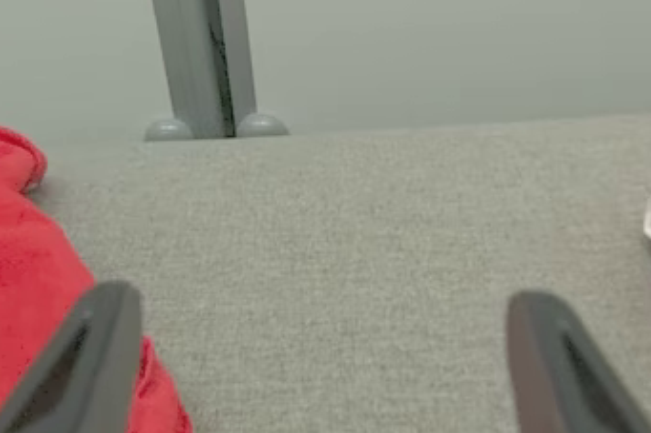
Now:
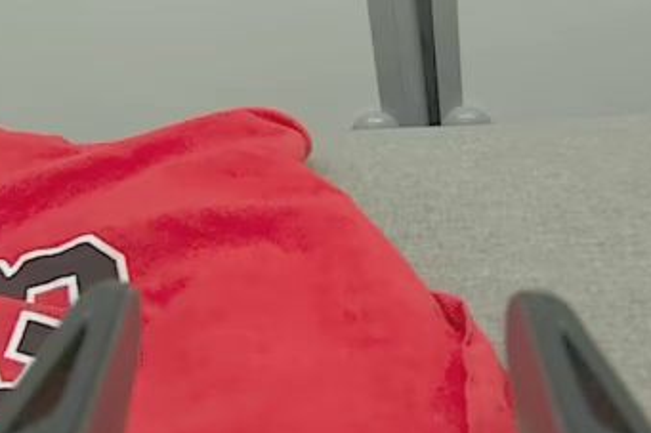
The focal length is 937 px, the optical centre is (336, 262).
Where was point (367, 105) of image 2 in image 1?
[159, 112]
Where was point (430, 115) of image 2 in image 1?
[225, 121]
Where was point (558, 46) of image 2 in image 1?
[349, 53]
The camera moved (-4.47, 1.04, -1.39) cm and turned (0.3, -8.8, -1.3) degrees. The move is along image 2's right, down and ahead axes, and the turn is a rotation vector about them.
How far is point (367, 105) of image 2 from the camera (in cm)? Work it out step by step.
Same point in image 1: (159, 112)
Lens distortion: small
Without the rotation = (159, 112) rotated by (-0.3, 8.8, 1.3) degrees = (308, 117)
Shift in x = 308 − 367 = -59 px
Pixels from centre = 308 − 336 = -28 px
Depth = (focal length × move right − pixels from centre × move ahead) ÷ shift = (937 × (-4.47) − (-28) × (-1.39)) ÷ (-59) = (-4188.39 − 38.92) ÷ (-59) = -4227.31 ÷ (-59) = 71.6 cm
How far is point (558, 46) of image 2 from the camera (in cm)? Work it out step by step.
Same point in image 1: (349, 53)
Lens distortion: small
Without the rotation = (349, 53) rotated by (-0.3, 8.8, 1.3) degrees = (499, 57)
Shift in x = 499 − 558 = -59 px
Pixels from centre = 499 − 336 = 163 px
Depth = (focal length × move right − pixels from centre × move ahead) ÷ shift = (937 × (-4.47) − 163 × (-1.39)) ÷ (-59) = (-4188.39 − (-226.57)) ÷ (-59) = -3961.82 ÷ (-59) = 67.1 cm
